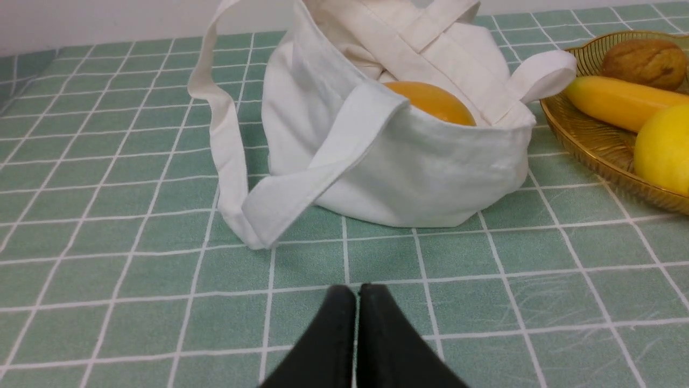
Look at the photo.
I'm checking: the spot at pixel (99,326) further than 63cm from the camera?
No.

